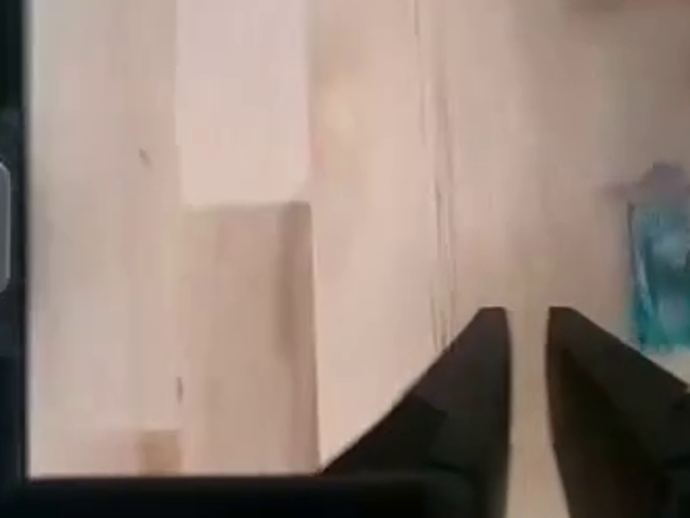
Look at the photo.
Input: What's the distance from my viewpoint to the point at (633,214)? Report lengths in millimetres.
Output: 189 mm
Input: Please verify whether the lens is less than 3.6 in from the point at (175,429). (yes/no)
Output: No
